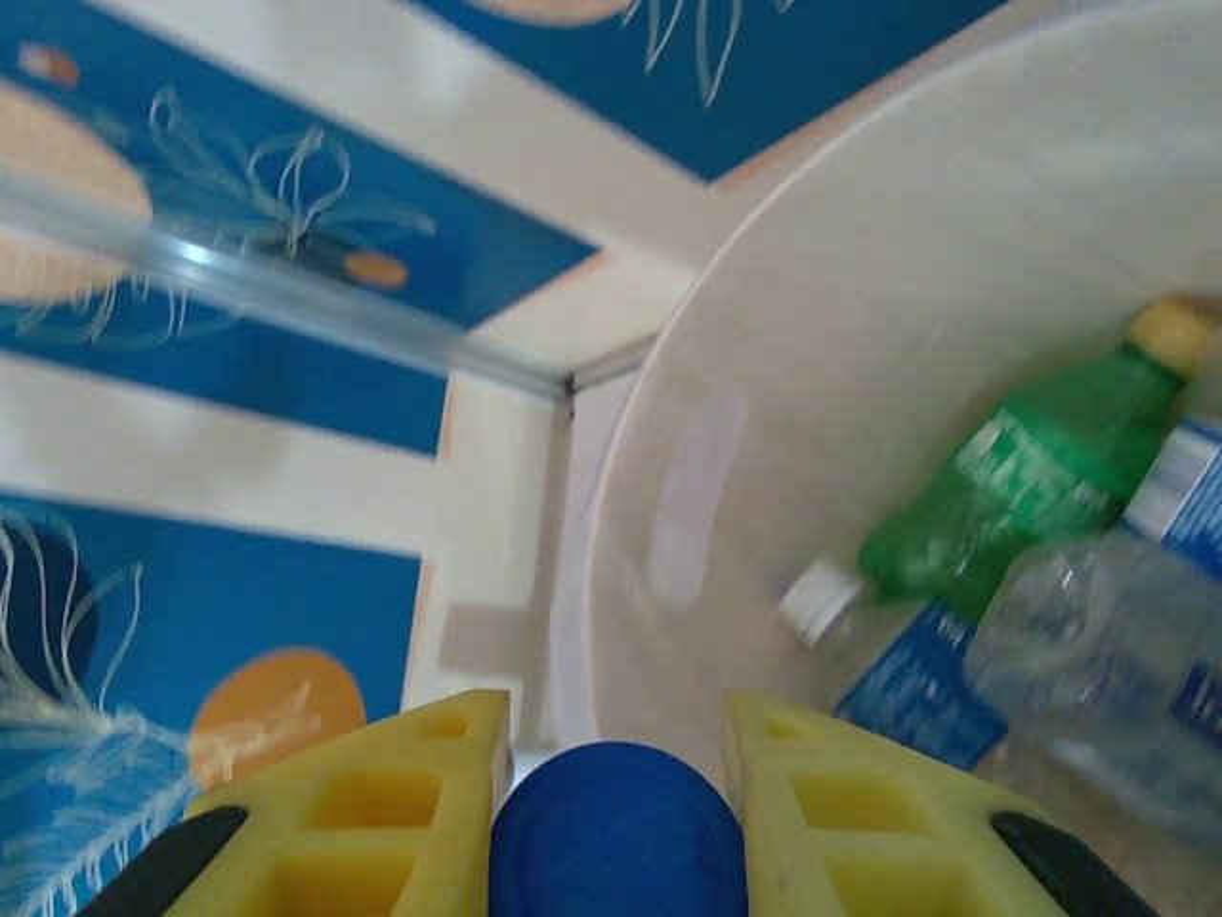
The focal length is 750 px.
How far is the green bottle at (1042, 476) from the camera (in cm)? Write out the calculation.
True size ≈ 14.0 cm
Endpoints: (923, 596), (1204, 315)
Size in pixels = √((1204 - 923)² + (596 - 315)²) = 397 px
Depth = focal length × true size / size in pixels = 750 × 14.0 / 397 = 26.4 cm
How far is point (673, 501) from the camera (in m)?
0.286
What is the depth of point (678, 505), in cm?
28.8
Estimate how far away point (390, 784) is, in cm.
7.2
